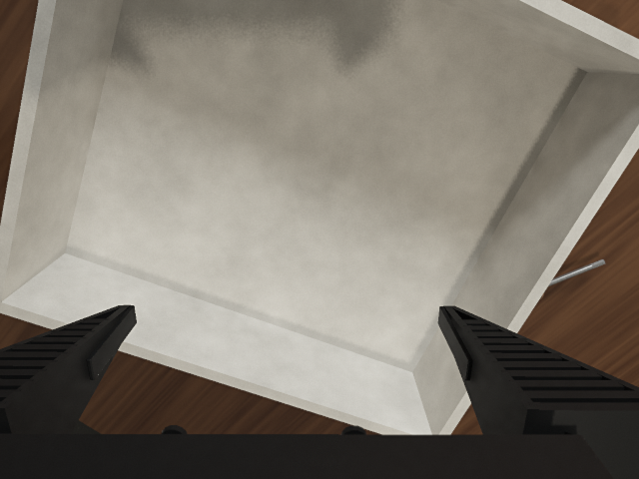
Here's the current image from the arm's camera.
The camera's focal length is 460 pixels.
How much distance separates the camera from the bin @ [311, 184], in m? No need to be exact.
0.34 metres
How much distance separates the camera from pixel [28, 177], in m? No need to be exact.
0.26 metres
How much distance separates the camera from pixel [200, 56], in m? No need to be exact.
0.31 metres
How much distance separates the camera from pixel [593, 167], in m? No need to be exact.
0.27 metres
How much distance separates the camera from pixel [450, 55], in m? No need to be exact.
0.31 metres
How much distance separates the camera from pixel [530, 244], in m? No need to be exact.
0.30 metres
